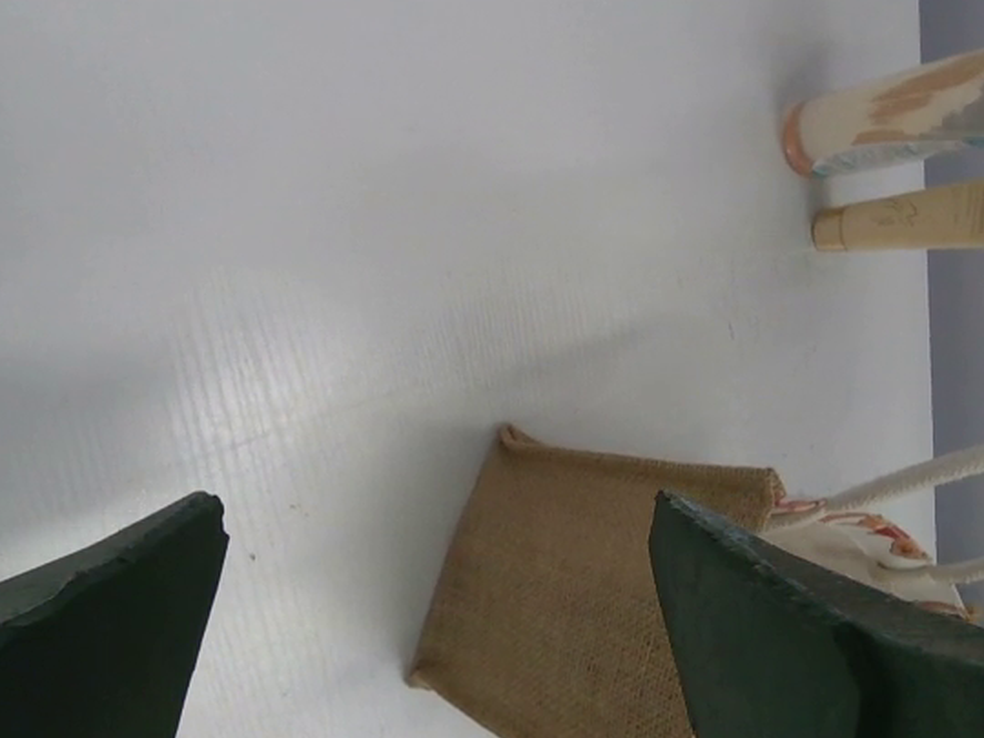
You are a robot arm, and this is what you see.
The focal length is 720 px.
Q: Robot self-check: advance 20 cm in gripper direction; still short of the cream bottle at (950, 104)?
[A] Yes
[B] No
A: [A]
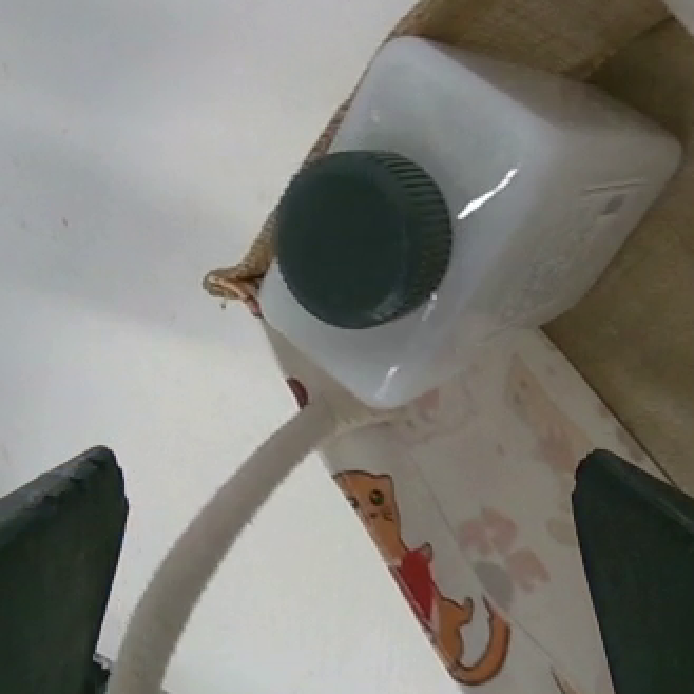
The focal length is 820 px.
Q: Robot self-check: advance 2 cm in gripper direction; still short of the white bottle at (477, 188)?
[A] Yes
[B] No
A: [A]
